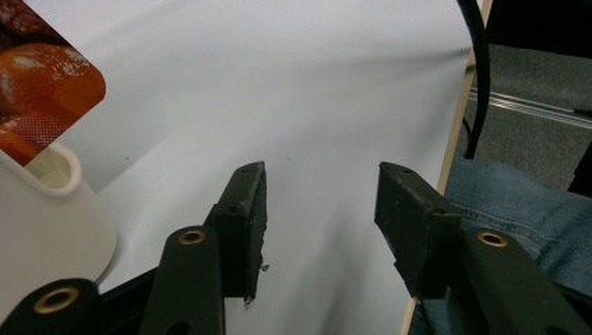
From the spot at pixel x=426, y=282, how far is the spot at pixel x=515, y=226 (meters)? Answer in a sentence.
My estimate is 0.240 meters.
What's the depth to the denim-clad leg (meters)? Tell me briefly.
Estimated at 0.268 meters.
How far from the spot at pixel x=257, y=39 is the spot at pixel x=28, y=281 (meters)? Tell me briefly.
Roughly 0.246 meters.
